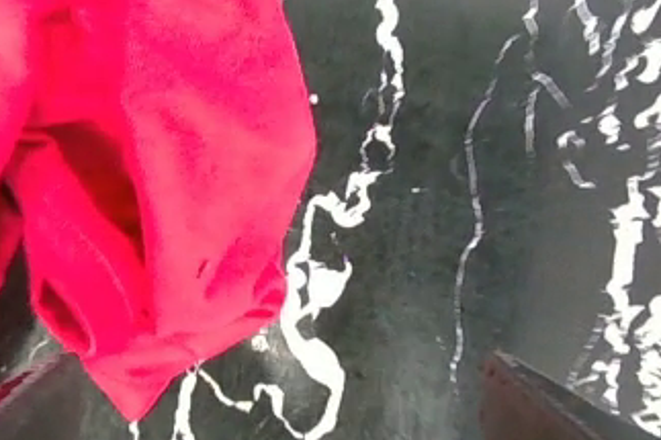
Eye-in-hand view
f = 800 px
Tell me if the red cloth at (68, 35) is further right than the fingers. No.
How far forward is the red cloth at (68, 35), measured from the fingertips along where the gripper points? 0.098 meters.
